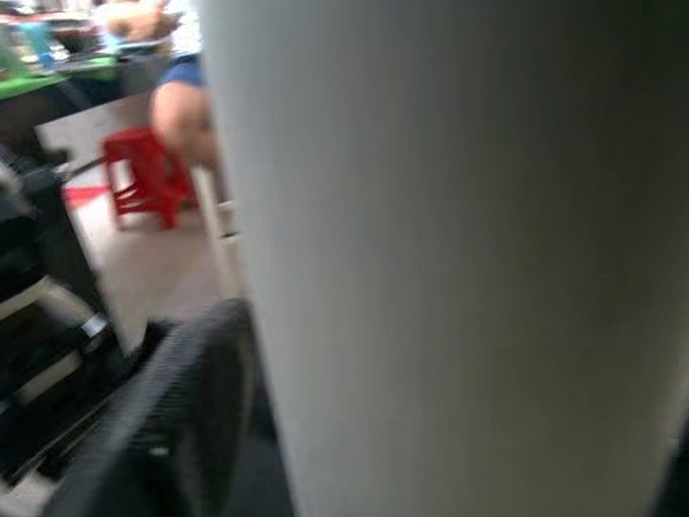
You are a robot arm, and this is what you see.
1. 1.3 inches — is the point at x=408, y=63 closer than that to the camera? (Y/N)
N.
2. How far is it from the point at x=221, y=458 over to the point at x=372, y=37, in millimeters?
About 61 millimeters.
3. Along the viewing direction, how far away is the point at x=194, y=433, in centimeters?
About 6.4 centimeters.
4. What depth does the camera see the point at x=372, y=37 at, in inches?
About 1.7 inches.
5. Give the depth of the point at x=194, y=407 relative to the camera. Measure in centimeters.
About 6.4 centimeters.
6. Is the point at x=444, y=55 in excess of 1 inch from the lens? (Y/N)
Y.
